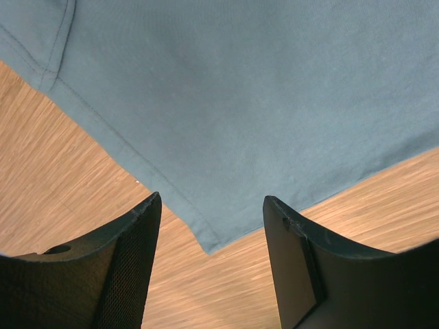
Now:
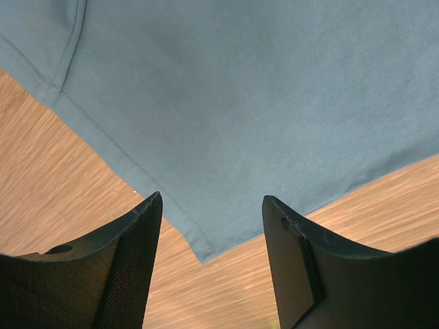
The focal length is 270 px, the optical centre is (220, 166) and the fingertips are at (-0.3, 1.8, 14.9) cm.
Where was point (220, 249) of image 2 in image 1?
[226, 240]
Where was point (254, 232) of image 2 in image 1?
[261, 223]
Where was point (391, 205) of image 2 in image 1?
[407, 193]
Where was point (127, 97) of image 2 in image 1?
[126, 82]
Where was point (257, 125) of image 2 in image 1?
[263, 109]
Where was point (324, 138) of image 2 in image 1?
[336, 122]
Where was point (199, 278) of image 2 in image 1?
[206, 269]
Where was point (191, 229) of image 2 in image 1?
[196, 219]
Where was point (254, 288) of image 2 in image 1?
[261, 278]
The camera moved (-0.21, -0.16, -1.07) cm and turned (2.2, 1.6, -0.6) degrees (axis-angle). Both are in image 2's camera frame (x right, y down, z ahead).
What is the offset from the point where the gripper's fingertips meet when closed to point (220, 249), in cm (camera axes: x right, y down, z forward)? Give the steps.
Match in image 1: (226, 240)
Lens distortion: small
With the camera's turn undone = (226, 240) rotated by (-2.2, -1.6, 0.6) degrees = (218, 251)
Shift in x = 218 − 220 = -2 px, too small to triangulate
Depth by eye ≈ 29.3 cm
Right of the camera = (x − centre x) × depth / focal length = (220 − 220) × 29.3 / 270 = 0.0 cm
Down from the camera = (y − centre y) × depth / focal length = (249 − 166) × 29.3 / 270 = 9.0 cm
Offset = (right, down, depth) − fingertips = (0.0, 9.0, 29.3) − (-0.3, 1.8, 14.9) = (0.3, 7.2, 14.4) cm
Is that point where the fingertips would close? no
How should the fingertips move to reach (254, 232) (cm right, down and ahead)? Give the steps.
Match in image 1: (261, 223)
Lens distortion: small
With the camera's turn undone = (261, 223) rotated by (-2.2, -1.6, 0.6) degrees = (253, 234)
Shift in y = 234 − 232 = 2 px, too small to triangulate
Depth by eye ≈ 27.1 cm
Right of the camera = (x − centre x) × depth / focal length = (254 − 220) × 27.1 / 270 = 3.4 cm
Down from the camera = (y − centre y) × depth / focal length = (232 − 166) × 27.1 / 270 = 6.6 cm
Offset = (right, down, depth) − fingertips = (3.4, 6.6, 27.1) − (-0.3, 1.8, 14.9) = (3.7, 4.8, 12.2) cm
Is that point where the fingertips would close? no
